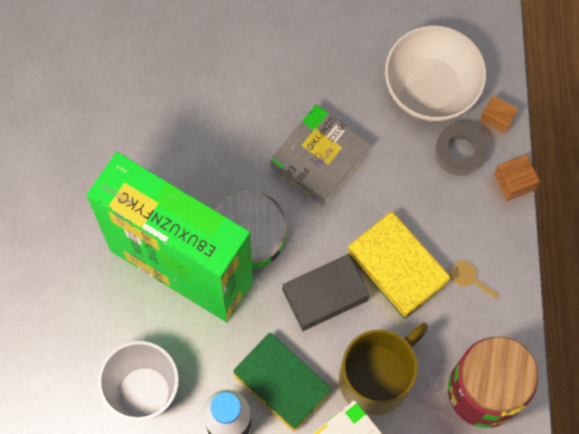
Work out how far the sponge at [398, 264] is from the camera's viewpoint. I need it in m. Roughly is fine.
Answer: The sponge at [398, 264] sits about 1.6 meters away.
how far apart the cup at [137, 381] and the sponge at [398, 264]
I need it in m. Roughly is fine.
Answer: 0.3 meters or so.
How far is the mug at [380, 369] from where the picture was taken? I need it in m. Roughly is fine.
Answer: Approximately 1.5 meters.
